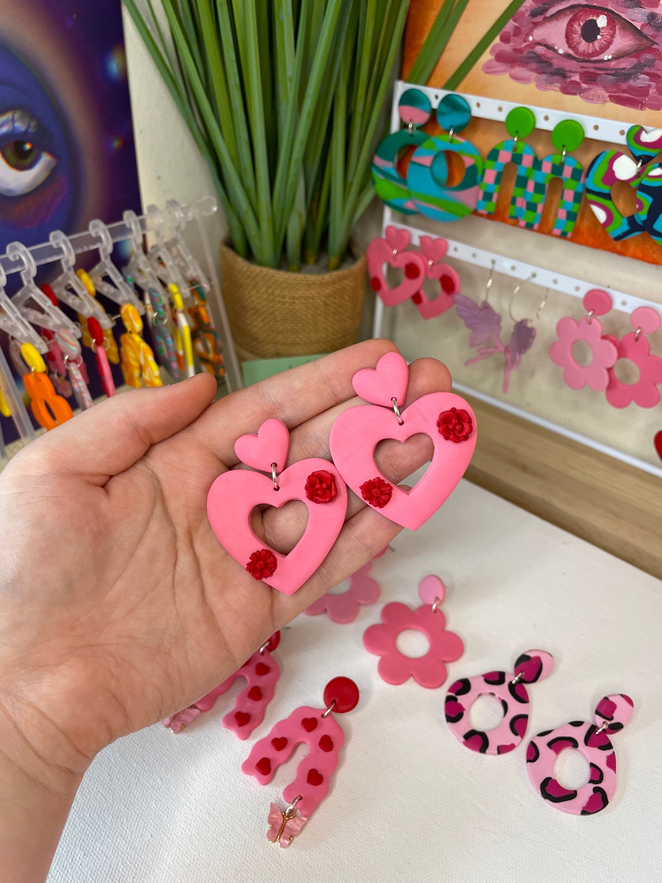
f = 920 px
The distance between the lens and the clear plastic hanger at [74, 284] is 43 centimeters.
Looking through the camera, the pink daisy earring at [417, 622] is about 42 centimeters away.
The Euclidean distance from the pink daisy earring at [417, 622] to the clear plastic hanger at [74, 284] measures 22 centimeters.
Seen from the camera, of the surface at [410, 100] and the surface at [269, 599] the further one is the surface at [410, 100].
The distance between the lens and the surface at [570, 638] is 42 centimeters.
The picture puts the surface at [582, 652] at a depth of 41 centimeters.
